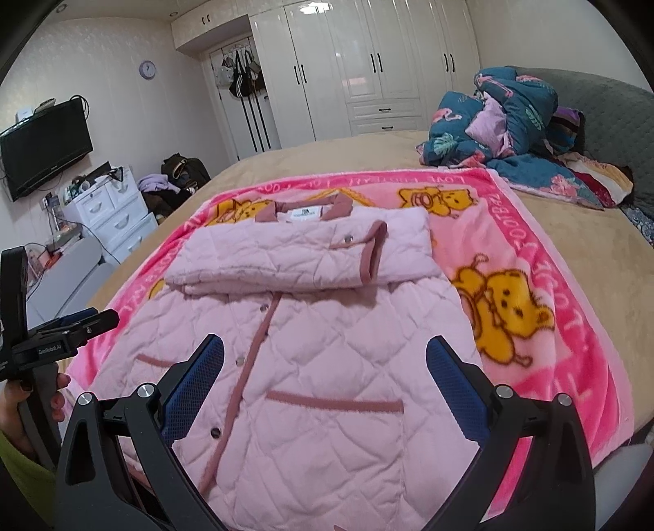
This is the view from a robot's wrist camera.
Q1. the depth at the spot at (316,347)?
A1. 283mm

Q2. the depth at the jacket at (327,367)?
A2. 257mm

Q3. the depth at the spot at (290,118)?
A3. 2326mm

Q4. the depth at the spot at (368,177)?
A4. 774mm

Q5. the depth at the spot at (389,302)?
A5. 318mm

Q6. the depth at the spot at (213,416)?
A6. 224mm

